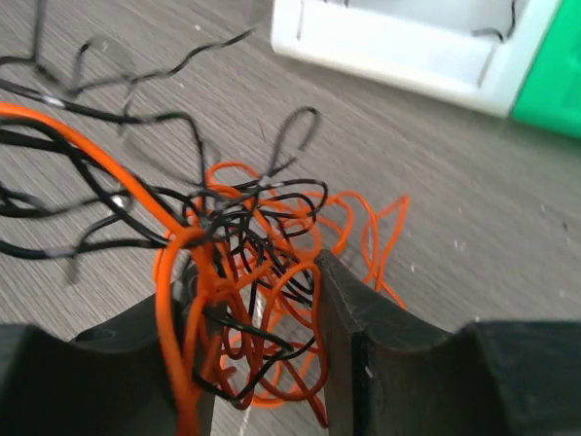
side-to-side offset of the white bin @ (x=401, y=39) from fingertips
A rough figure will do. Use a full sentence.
I need to move sideways to line up with the white bin @ (x=401, y=39), and the move is 6 centimeters to the right.
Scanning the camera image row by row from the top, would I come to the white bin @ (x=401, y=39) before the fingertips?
Yes.
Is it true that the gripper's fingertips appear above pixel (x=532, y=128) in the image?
No.
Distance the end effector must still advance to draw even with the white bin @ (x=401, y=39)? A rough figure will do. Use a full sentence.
In the pointing direction, the distance still to close between the jaws and the white bin @ (x=401, y=39) is 10 centimeters.
